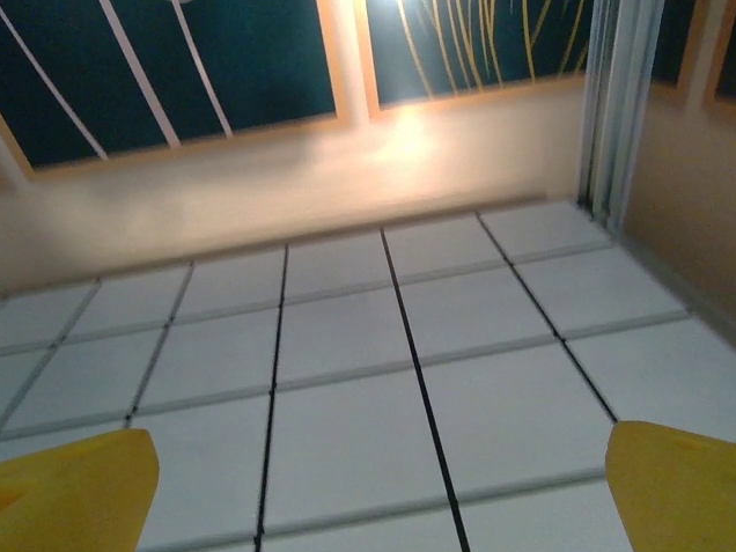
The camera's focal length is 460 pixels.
Depth reading at pixel (250,226)?
A: 31.6 cm B: 49.9 cm
B: 49.9 cm

distance pixel (250,226) and pixel (554,203)
A: 65.4 cm B: 32.5 cm C: 131.3 cm
B: 32.5 cm

Give me the range from the camera to pixel (521,211).
A: 47.3 cm B: 79.2 cm
A: 47.3 cm

At what distance from the camera does pixel (583,472) appear?
A: 6.0 cm B: 23.3 cm C: 11.8 cm D: 3.0 cm
B: 23.3 cm

